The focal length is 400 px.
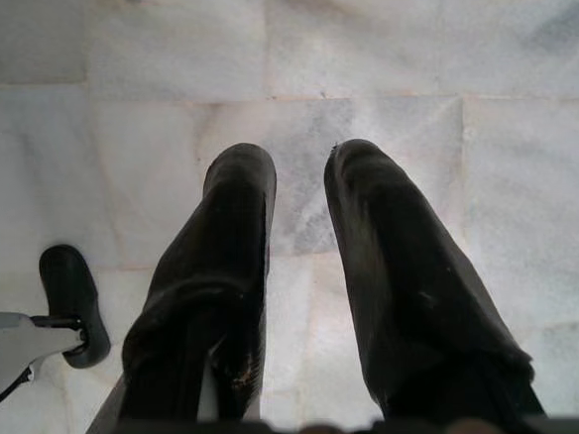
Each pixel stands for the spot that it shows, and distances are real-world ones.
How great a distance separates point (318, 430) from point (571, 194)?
0.795m

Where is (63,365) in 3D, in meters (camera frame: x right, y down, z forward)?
(-0.369, 0.242, 0.667)

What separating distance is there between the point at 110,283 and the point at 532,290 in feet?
2.357

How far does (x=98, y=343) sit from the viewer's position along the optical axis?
0.631 metres

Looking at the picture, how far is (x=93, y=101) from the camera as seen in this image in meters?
0.614

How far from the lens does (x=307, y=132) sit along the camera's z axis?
646 mm

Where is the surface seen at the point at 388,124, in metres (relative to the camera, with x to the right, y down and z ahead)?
(0.161, -0.152, 0.657)

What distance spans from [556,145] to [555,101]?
0.073 m

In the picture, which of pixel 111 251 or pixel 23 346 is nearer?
pixel 23 346

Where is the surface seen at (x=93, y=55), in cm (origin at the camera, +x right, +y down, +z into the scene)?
(-29.8, -24.5, 60.9)

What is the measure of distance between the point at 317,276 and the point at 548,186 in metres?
0.428

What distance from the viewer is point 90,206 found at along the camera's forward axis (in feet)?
2.066

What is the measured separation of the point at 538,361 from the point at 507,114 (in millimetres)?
445

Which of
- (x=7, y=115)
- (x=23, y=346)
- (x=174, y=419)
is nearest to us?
(x=174, y=419)

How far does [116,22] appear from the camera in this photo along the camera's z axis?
608 millimetres

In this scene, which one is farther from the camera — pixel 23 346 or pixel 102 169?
pixel 102 169

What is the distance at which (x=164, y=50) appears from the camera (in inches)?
24.27

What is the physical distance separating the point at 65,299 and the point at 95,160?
0.214 m

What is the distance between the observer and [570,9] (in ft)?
2.166

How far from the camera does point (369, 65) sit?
0.645 metres

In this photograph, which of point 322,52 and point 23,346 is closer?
point 23,346

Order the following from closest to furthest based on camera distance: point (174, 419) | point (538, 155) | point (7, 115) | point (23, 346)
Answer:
point (174, 419) < point (23, 346) < point (7, 115) < point (538, 155)

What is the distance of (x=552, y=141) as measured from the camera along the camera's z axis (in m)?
0.683
